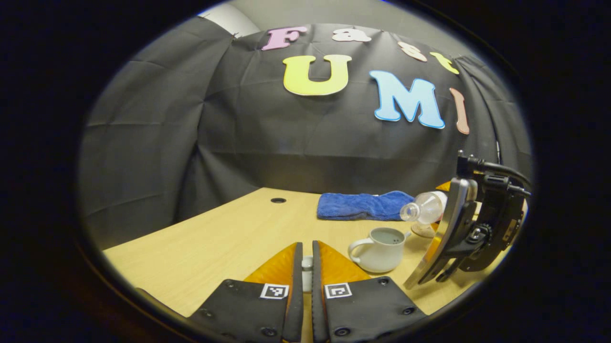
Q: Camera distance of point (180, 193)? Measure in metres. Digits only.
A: 0.620
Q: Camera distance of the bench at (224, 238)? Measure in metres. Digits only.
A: 0.262
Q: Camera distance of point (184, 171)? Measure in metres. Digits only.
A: 0.639
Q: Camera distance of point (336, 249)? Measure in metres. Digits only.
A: 0.262
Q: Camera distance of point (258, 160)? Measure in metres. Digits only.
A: 0.678
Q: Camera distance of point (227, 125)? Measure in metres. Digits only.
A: 0.657
